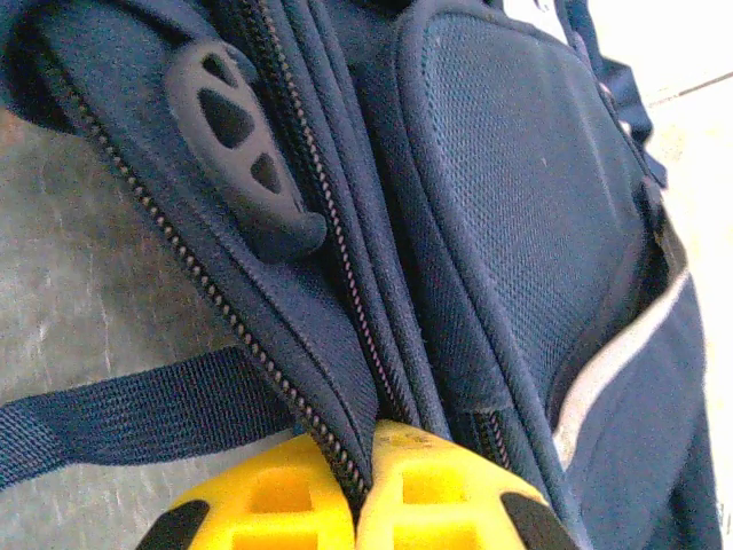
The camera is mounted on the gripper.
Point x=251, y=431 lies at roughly 0.127 metres from the camera.
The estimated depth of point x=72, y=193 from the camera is 0.139 metres.
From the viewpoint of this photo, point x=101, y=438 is 0.121 metres away.
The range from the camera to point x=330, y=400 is 0.072 metres.
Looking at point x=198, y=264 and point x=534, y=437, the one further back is point x=534, y=437.
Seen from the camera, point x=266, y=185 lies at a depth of 0.077 metres.
